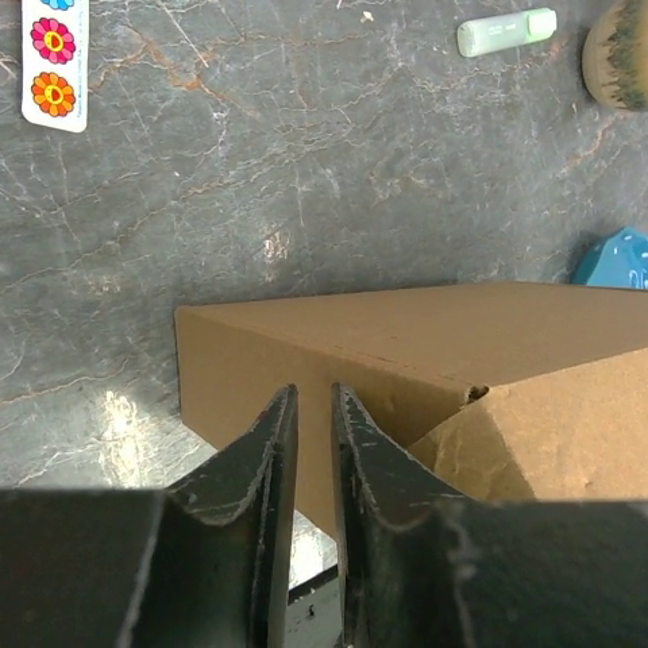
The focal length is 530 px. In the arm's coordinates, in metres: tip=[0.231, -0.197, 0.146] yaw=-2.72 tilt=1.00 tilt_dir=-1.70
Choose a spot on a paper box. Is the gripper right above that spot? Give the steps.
Paper box: at (525, 390)
Going straight down, the gripper lands at: (313, 391)
Offset right in the picture ~ 0.020 m
Offset up in the picture ~ 0.005 m
Picture right, in the arm's axes = (cos(yaw), sin(yaw)) = (cos(-2.72), sin(-2.72)) = (-0.912, -0.409)
Picture up, in the arm's axes = (-sin(yaw), cos(yaw)) = (0.409, -0.912)
Move = offset right * picture right + offset up * picture up = 0.020 * (-0.912, -0.409) + 0.005 * (0.409, -0.912) = (-0.016, -0.013) m
New position = tip + move = (0.231, -0.197) + (-0.016, -0.013) = (0.215, -0.210) m
Distance to move = sqrt((-0.016)**2 + (-0.013)**2) = 0.021 m
Lined up (within 0.02 m)? 0.021 >= 0.02, so no
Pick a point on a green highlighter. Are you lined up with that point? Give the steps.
Green highlighter: at (498, 33)
Going straight down, the gripper lands at: (313, 391)
Offset right in the picture ~ 0.265 m
Offset up in the picture ~ 0.213 m
Picture right, in the arm's axes = (cos(yaw), sin(yaw)) = (cos(-2.72), sin(-2.72)) = (-0.912, -0.409)
Picture up, in the arm's axes = (-sin(yaw), cos(yaw)) = (0.409, -0.912)
Move = offset right * picture right + offset up * picture up = 0.265 * (-0.912, -0.409) + 0.213 * (0.409, -0.912) = (-0.155, -0.303) m
New position = tip + move = (0.231, -0.197) + (-0.155, -0.303) = (0.076, -0.500) m
Distance to move = sqrt((-0.155)**2 + (-0.303)**2) = 0.340 m
Lined up (within 0.02 m)? 0.340 >= 0.02, so no
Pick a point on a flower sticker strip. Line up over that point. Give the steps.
Flower sticker strip: at (56, 26)
Going straight down, the gripper lands at: (313, 391)
Offset right in the picture ~ -0.034 m
Offset up in the picture ~ 0.137 m
Picture right, in the arm's axes = (cos(yaw), sin(yaw)) = (cos(-2.72), sin(-2.72)) = (-0.912, -0.409)
Picture up, in the arm's axes = (-sin(yaw), cos(yaw)) = (0.409, -0.912)
Move = offset right * picture right + offset up * picture up = -0.034 * (-0.912, -0.409) + 0.137 * (0.409, -0.912) = (0.087, -0.111) m
New position = tip + move = (0.231, -0.197) + (0.087, -0.111) = (0.318, -0.308) m
Distance to move = sqrt(0.087**2 + (-0.111)**2) = 0.141 m
Lined up to begin with (within 0.02 m)? 0.141 >= 0.02, so no
